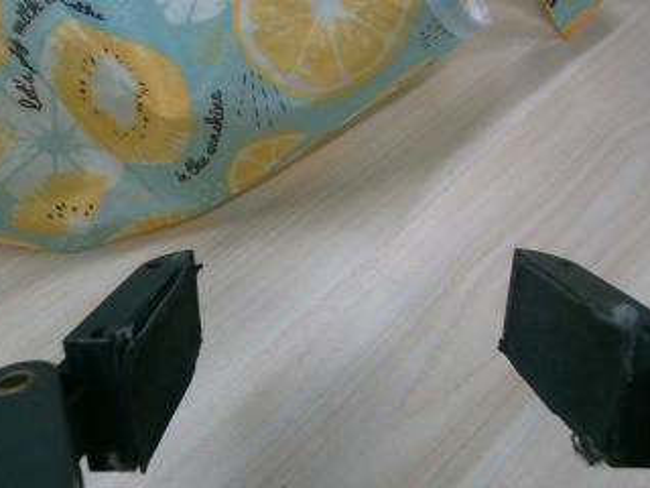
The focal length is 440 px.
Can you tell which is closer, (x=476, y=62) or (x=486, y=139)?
(x=486, y=139)

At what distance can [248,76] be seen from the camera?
0.436ft

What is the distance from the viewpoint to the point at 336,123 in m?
0.149

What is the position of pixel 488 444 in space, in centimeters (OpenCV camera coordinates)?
(4.7, 5.7, 12.5)

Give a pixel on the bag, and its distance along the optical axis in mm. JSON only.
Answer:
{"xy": [141, 100], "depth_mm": 134}

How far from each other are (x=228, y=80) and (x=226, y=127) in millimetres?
14

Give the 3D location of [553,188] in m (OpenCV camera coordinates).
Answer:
(0.090, -0.022, 0.175)

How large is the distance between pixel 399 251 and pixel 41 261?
12.8 centimetres

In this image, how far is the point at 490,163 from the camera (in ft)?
0.596

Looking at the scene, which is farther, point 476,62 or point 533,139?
point 476,62

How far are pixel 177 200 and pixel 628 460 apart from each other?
5.56 inches

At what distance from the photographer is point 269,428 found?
127mm

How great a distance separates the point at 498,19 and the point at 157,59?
188 millimetres

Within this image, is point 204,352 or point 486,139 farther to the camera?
point 486,139

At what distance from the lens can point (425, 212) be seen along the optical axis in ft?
0.552

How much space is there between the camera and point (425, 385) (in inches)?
5.27

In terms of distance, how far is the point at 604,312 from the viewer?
0.072 metres

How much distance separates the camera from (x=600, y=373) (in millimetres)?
72
